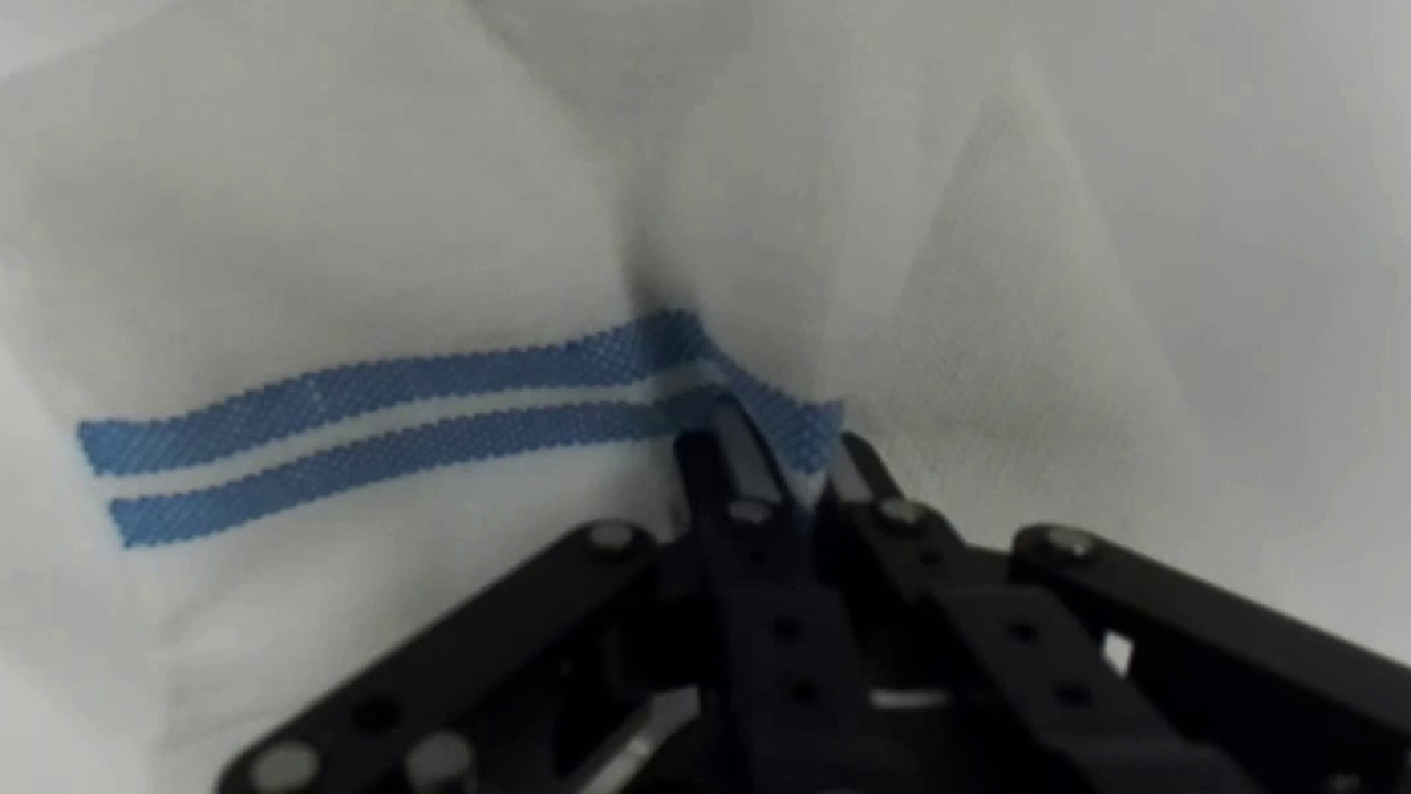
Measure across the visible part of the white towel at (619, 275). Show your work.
Actual size ~ 18.8 cm
Endpoints: (60, 432), (1066, 150)
Size in pixels = sqrt((1066 - 60)**2 + (432 - 150)**2) = 1045 px
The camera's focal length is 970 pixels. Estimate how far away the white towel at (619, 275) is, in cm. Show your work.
Depth = focal length * actual size / size in pixels = 970 * 18.8 / 1045 = 17.5 cm
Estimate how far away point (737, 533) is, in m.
0.12
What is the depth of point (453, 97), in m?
0.17
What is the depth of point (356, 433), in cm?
18.2
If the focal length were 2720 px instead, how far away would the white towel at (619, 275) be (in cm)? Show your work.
Depth = focal length * actual size / size in pixels = 2720 * 18.8 / 1045 = 48.9 cm
